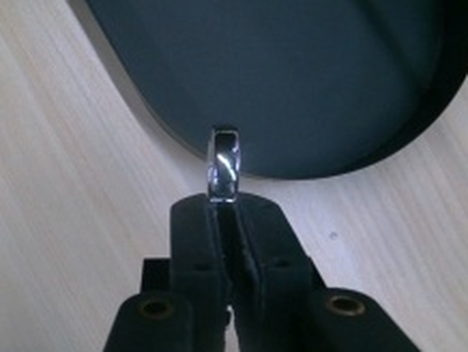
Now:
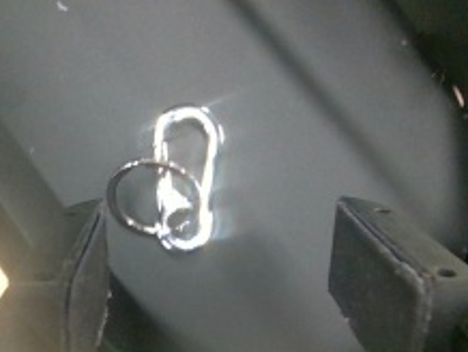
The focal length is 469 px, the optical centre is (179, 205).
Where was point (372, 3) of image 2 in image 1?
out of view
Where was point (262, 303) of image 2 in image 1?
[280, 109]
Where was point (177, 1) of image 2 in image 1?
out of view
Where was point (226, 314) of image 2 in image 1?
[253, 114]
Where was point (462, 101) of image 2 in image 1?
out of view
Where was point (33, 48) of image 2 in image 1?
out of view
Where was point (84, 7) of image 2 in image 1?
out of view
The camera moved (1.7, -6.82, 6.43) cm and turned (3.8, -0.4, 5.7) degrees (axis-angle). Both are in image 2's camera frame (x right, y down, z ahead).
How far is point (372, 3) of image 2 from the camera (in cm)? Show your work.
Match in image 1: out of view, so can't triangulate
Depth ~ 16.0 cm
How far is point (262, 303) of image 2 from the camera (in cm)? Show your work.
Match in image 1: (280, 109)
Lens distortion: small
Without the rotation = (280, 109) rotated by (-3.8, 0.4, -5.7) degrees = (274, 131)
Parallax in y = 131 - 303 = -172 px
Pixels from centre = 131 - 205 = -74 px
Depth = (focal length * move down - pixels from centre * move ahead) / parallax = (469 * (-6.82) - (-74) * 6.43) / (-172) = (-3198.58 - (-475.82)) / (-172) = -2722.76 / (-172) = 15.8 cm
